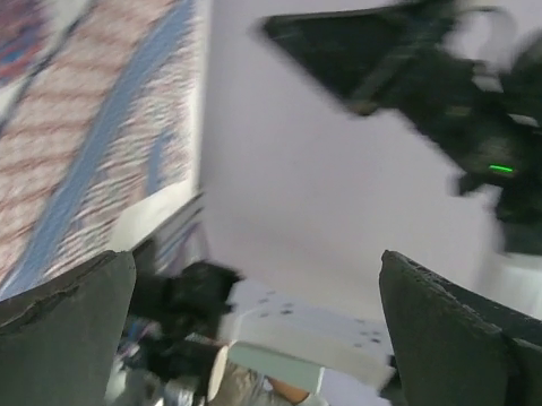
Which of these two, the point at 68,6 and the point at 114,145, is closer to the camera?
the point at 68,6

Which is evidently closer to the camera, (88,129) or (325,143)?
(88,129)

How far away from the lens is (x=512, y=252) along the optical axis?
0.37m

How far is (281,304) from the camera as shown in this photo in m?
0.51

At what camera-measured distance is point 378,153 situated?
2.426 ft

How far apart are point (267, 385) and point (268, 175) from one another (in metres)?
1.25

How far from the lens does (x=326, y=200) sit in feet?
2.58

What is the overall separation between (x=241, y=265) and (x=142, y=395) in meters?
0.30

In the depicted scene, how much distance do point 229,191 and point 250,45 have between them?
25.8cm

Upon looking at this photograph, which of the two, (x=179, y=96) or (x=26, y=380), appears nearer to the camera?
(x=26, y=380)

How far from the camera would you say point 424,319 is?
10.3 centimetres

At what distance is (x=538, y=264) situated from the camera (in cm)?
36.7

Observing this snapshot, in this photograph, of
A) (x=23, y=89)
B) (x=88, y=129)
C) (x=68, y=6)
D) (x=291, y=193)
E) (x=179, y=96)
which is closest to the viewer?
(x=23, y=89)

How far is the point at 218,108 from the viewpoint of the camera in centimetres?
76.1

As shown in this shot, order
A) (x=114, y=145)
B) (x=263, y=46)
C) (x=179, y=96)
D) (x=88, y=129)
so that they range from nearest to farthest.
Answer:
(x=88, y=129) → (x=114, y=145) → (x=179, y=96) → (x=263, y=46)

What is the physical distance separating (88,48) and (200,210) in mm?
455

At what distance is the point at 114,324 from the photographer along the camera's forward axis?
0.13m

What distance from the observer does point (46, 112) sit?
0.35 m

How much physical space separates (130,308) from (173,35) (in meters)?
0.34

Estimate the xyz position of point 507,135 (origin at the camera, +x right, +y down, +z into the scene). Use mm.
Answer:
(168, -48, 321)

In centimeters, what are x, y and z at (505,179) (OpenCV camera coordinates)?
(17.4, -1.8, 33.5)

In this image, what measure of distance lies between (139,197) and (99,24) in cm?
21.5

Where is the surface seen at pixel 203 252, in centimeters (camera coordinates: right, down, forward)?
(-13.3, 9.7, 86.3)
